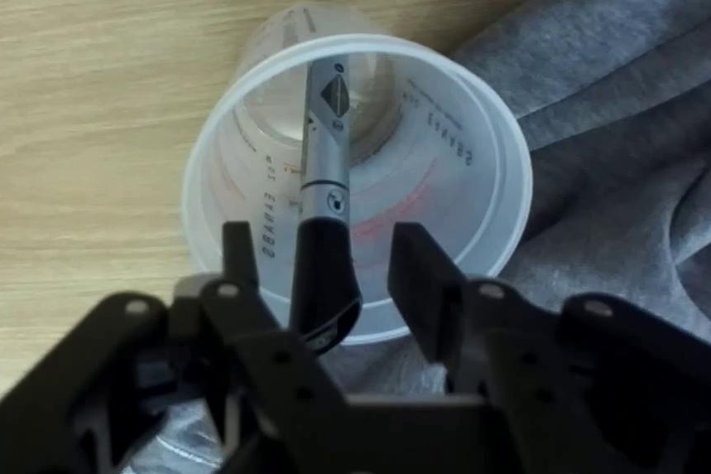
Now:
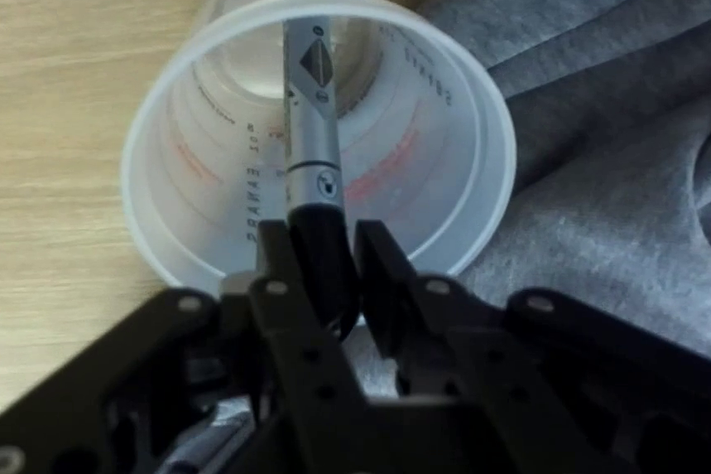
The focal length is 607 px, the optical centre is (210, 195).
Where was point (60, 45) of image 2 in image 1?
[101, 113]
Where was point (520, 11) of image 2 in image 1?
[509, 86]
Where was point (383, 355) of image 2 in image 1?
on the gripper
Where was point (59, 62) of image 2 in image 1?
[99, 128]
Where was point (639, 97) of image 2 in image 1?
[622, 161]
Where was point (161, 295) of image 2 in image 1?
on the gripper
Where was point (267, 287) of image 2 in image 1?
on the gripper
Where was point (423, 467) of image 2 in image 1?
on the gripper
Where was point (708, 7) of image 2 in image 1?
[674, 85]
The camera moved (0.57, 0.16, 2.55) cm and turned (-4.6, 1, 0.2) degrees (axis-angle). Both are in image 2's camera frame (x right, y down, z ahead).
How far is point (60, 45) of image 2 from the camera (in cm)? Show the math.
Same point in image 1: (101, 113)
Lens distortion: small
Without the rotation = (101, 113) rotated by (4.6, -1, -0.2) degrees = (88, 63)
Shift in x = 88 − 60 = 28 px
Pixels from centre = 88 − 210 = -122 px
Depth = (focal length × move right − pixels from centre × move ahead) / shift = (607 × 0.57 − (-122) × 2.55) / 28 = (345.99 − (-311.1)) / 28 = 657.09 / 28 = 23.5 cm
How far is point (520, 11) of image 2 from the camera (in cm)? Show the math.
Same point in image 1: (509, 86)
Lens distortion: small
Without the rotation = (509, 86) rotated by (4.6, -1, -0.2) degrees = (501, 35)
Shift in y = 35 − 11 = 24 px
Pixels from centre = 35 − 195 = -160 px
Depth = (focal length × move down − pixels from centre × move ahead) / shift = (607 × 0.16 − (-160) × 2.55) / 24 = (97.12 − (-408)) / 24 = 505.12 / 24 = 21.0 cm
